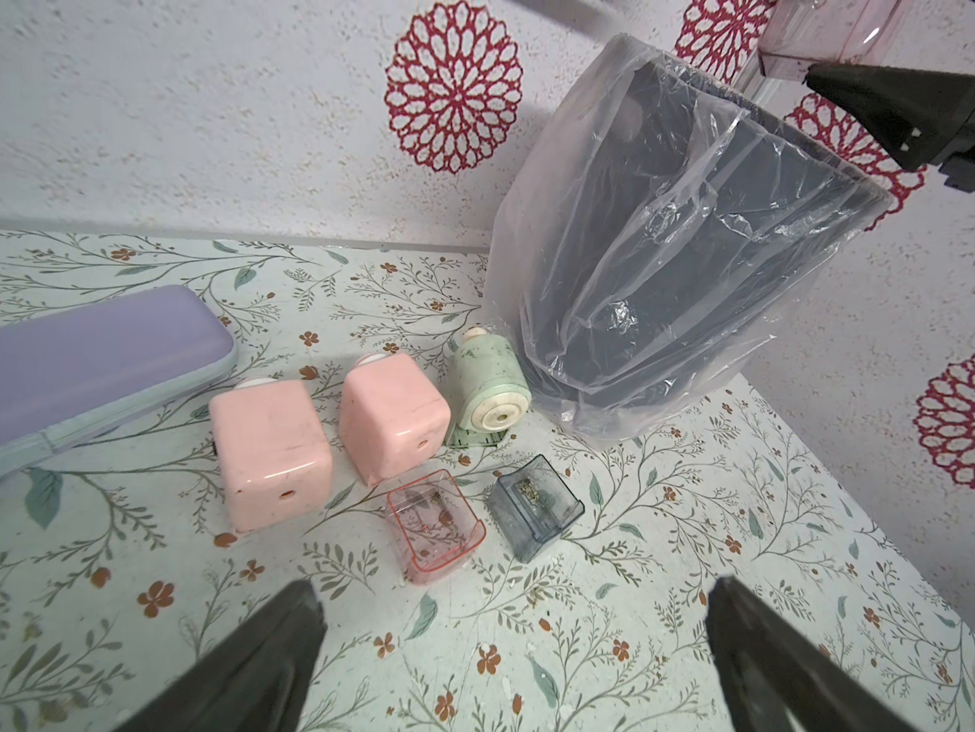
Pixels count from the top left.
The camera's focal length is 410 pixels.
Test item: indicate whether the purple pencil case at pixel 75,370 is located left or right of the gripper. left
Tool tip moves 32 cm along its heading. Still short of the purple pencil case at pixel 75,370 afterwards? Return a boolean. false
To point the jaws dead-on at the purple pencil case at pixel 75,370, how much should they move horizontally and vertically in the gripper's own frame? left by 27.0 cm, down by 2.7 cm
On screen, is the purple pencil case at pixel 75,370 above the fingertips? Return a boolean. true
